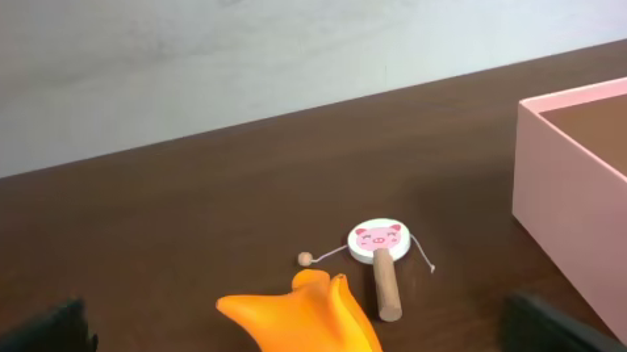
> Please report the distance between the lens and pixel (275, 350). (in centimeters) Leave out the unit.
23.0
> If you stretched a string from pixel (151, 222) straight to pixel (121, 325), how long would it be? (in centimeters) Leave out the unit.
14.1
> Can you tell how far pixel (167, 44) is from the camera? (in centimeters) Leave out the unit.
56.8
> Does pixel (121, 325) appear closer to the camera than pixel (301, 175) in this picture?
yes
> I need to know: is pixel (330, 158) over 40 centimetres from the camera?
yes
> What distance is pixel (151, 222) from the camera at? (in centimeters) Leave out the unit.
45.9
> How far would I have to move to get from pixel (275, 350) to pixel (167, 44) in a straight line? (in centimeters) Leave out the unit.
46.9
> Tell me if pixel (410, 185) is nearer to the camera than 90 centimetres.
yes
